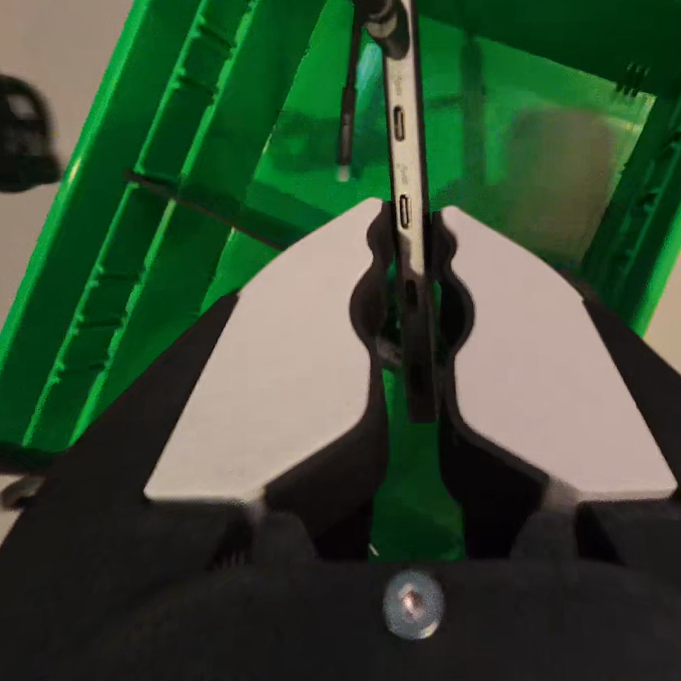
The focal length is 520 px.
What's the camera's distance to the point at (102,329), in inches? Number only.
10.5
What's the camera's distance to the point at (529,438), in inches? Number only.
2.8
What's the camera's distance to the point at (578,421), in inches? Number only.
2.8
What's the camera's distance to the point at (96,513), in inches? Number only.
2.8
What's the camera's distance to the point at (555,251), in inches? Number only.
9.5
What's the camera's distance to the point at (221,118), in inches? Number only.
9.8
